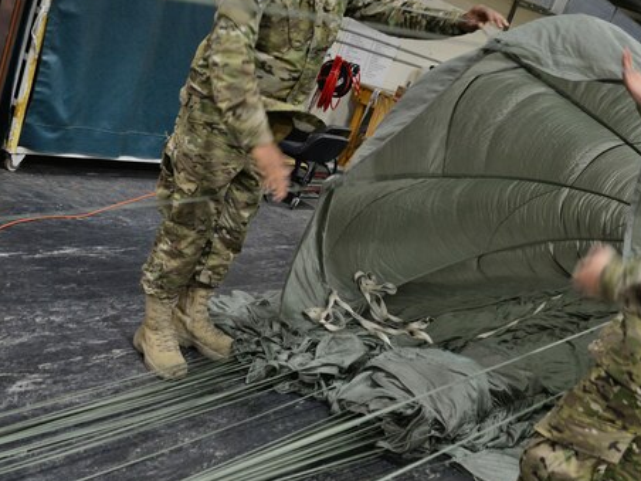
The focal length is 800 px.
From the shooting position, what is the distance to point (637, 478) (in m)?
1.75

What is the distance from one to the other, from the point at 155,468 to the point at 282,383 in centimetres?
74

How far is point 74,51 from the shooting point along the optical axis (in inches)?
185

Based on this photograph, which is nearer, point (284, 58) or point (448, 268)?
point (284, 58)

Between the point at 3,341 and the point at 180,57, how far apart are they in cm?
315

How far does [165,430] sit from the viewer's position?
2.38 meters

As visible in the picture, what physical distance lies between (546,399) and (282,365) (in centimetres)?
105

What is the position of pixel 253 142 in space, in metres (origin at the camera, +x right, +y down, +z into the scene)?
(-0.19, -0.28, 2.26)

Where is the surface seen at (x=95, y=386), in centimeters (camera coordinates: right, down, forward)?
(-71, 46, 250)

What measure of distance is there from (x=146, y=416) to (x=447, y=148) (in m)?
1.59

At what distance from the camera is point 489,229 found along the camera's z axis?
3.23 meters

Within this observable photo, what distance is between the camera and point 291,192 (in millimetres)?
6103

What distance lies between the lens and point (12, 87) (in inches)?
182

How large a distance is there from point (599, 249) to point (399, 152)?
161cm

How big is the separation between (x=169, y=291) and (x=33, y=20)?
2497mm

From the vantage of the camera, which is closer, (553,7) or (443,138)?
(443,138)

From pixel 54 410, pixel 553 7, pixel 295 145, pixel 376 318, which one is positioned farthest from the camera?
pixel 553 7

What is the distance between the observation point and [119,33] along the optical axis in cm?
490

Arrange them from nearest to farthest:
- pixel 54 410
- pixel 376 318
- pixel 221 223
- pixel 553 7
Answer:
1. pixel 54 410
2. pixel 221 223
3. pixel 376 318
4. pixel 553 7

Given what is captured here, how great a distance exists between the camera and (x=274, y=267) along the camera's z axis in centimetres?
441

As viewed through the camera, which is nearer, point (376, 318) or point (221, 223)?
point (221, 223)

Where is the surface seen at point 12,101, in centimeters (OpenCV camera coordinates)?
(-177, -80, 460)

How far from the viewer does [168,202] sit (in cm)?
267
